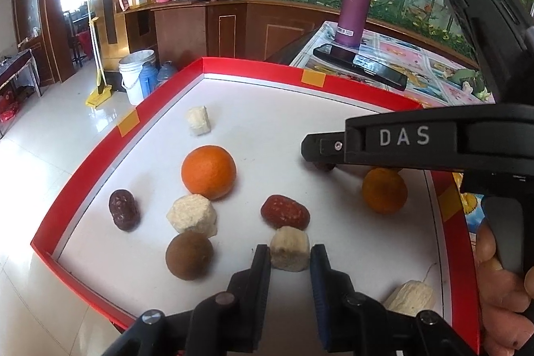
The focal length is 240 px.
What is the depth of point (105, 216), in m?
0.13
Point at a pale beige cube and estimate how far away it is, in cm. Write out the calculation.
Pixel: (290, 248)
Edge pixels: (269, 249), (309, 249)
Apparent size = 309 − 269 = 40 px
True size ≈ 2.0 cm
Depth = focal length × true size / apparent size = 240 × 2.0 / 40 = 12.0 cm
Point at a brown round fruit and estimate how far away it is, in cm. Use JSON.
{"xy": [191, 255], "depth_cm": 10.6}
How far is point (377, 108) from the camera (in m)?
0.24
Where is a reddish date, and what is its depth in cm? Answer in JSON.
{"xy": [286, 211], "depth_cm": 13.1}
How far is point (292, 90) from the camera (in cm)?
25.1
